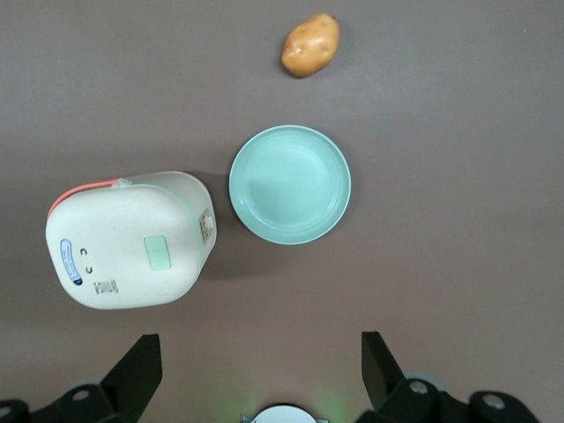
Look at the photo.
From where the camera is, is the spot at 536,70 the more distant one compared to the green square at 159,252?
yes
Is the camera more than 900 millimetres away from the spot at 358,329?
no
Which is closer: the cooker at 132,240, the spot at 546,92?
the cooker at 132,240
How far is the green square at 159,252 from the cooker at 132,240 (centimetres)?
3.5 centimetres
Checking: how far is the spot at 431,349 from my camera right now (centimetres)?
66.3 centimetres
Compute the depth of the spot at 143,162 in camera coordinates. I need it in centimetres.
57.6 centimetres
